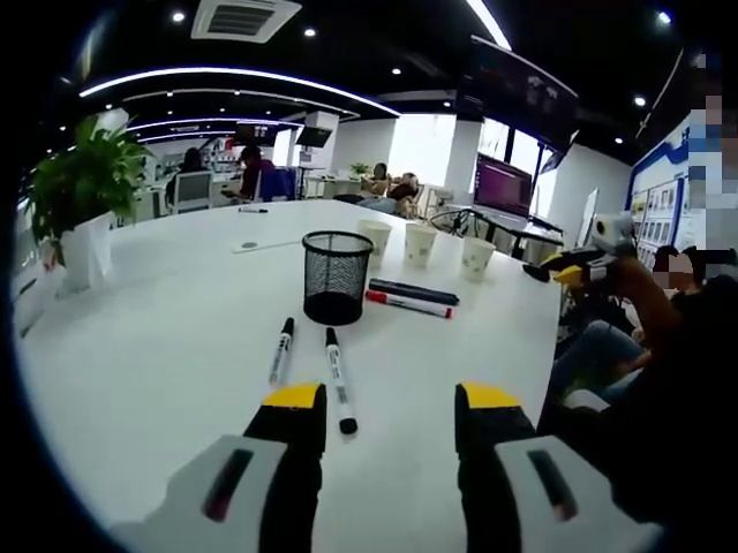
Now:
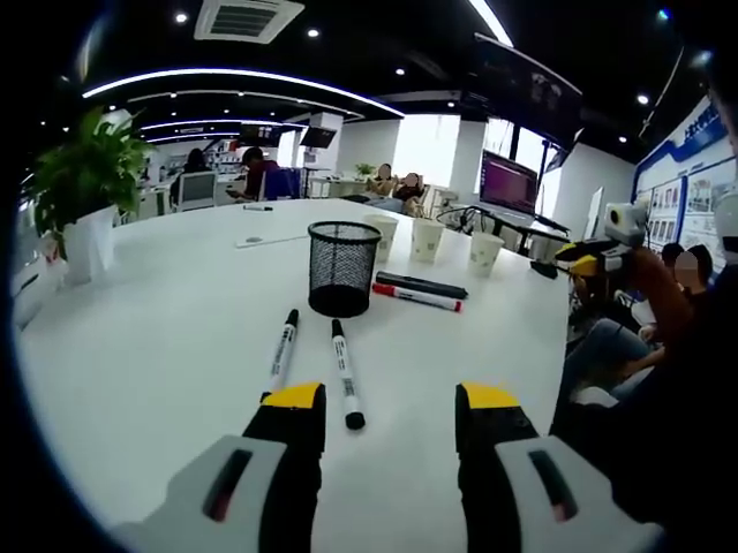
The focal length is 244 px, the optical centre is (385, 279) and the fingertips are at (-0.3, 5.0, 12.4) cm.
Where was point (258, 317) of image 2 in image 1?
[254, 325]
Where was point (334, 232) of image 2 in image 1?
[328, 243]
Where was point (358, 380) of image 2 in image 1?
[352, 388]
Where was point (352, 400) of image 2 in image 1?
[345, 407]
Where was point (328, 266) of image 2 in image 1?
[322, 277]
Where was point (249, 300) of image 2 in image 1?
[246, 307]
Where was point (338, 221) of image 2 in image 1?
[332, 231]
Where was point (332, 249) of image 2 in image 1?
[326, 261]
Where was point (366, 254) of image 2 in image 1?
[358, 264]
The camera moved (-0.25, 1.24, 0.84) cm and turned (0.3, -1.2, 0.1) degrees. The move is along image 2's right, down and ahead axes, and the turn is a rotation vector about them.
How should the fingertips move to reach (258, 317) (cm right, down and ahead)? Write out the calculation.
In image 1: (254, 325)
Lens distortion: too large to triangulate
Depth by eye ≈ 25.9 cm
Right of the camera ≈ -15.0 cm
Down from the camera ≈ 4.4 cm
From the fingertips = (right, down, depth) - fingertips = (-15.0, 4.4, 25.9) - (-0.3, 5.0, 12.4) = (-14.7, -0.6, 13.5) cm
Is that point where the fingertips would close? no
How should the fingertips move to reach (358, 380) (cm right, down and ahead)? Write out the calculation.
In image 1: (352, 388)
Lens distortion: small
Corrected for the turn = (352, 388) rotated by (-0.3, 1.2, -0.1) degrees = (357, 389)
Parallax in y = 389 - 380 = 9 px, too small to triangulate
Depth by eye ≈ 20.4 cm
Right of the camera ≈ -2.4 cm
Down from the camera ≈ 9.0 cm
From the fingertips = (right, down, depth) - fingertips = (-2.4, 9.0, 20.4) - (-0.3, 5.0, 12.4) = (-2.1, 4.0, 8.0) cm
Is that point where the fingertips would close? no
